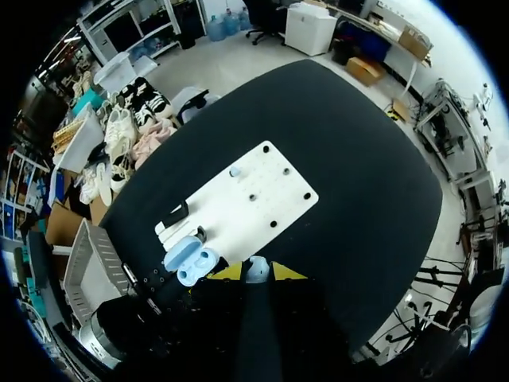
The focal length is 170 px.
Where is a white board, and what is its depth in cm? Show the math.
Position in the image: (235, 220)
Endpoints: (209, 181), (262, 247)
Span in the image = √((262 − 209)² + (247 − 181)²) = 85 px
True span ≈ 16.0 cm
Distance = focal length × true span / span in the image = 170 × 16.0 / 85 = 32.0 cm
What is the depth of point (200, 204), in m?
0.308
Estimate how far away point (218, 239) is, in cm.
29.3
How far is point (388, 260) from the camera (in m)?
0.278
